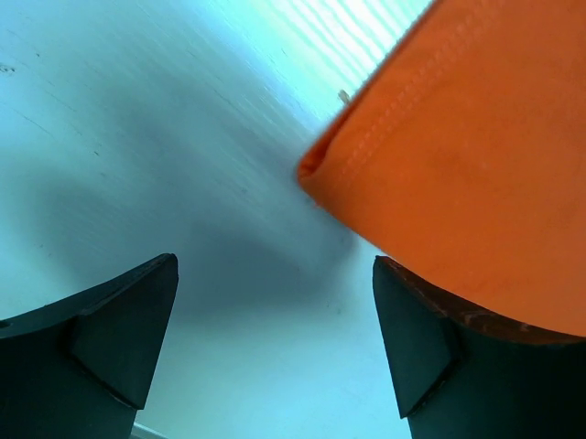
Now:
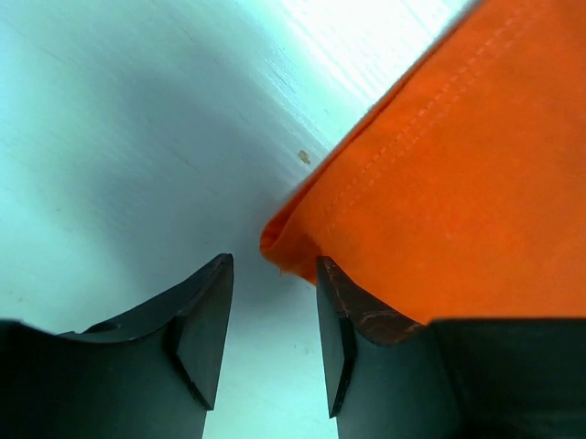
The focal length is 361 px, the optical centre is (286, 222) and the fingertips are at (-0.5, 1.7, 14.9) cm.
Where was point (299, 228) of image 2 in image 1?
[336, 158]
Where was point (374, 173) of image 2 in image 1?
[412, 96]
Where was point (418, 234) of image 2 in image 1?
[455, 163]
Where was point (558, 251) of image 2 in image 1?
out of view
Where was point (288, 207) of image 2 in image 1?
[326, 137]
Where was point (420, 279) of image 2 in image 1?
[457, 215]
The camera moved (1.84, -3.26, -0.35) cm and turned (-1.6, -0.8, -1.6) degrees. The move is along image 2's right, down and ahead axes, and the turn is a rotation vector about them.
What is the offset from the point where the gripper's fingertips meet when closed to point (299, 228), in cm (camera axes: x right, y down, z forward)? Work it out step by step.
Match in image 1: (336, 158)
Lens distortion: small
Without the rotation = (336, 158) rotated by (1.6, 0.8, 1.6) degrees = (343, 149)
Parallax in y = 149 - 228 = -79 px
Pixels from centre = 149 - 222 = -73 px
Depth = (focal length * move down - pixels from centre * move ahead) / parallax = (361 * (-3.26) - (-73) * (-0.35)) / (-79) = (-1176.86 - 25.55) / (-79) = -1202.41 / (-79) = 15.2 cm
Right of the camera = (x - centre x) * depth / focal length = (299 - 286) * 15.2 / 361 = 0.5 cm
Down from the camera = (y - centre y) * depth / focal length = (228 - 222) * 15.2 / 361 = 0.3 cm
From the fingertips = (right, down, depth) - fingertips = (0.5, 0.3, 15.2) - (-0.5, 1.7, 14.9) = (1.0, -1.4, 0.3) cm
Would closing now pinch that exact spot? maybe
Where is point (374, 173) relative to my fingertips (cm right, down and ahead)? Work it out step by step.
Match in image 1: (412, 96)
Lens distortion: small
Without the rotation = (412, 96) rotated by (1.6, 0.8, 1.6) degrees = (423, 88)
Parallax in y = 88 - 173 = -85 px
Pixels from centre = 88 - 222 = -134 px
Depth = (focal length * move down - pixels from centre * move ahead) / parallax = (361 * (-3.26) - (-134) * (-0.35)) / (-85) = (-1176.86 - 46.9) / (-85) = -1223.76 / (-85) = 14.4 cm
Right of the camera = (x - centre x) * depth / focal length = (374 - 286) * 14.4 / 361 = 3.5 cm
Down from the camera = (y - centre y) * depth / focal length = (173 - 222) * 14.4 / 361 = -2.0 cm
From the fingertips = (right, down, depth) - fingertips = (3.5, -2.0, 14.4) - (-0.5, 1.7, 14.9) = (4.0, -3.7, -0.5) cm
Would closing now pinch that exact spot? no
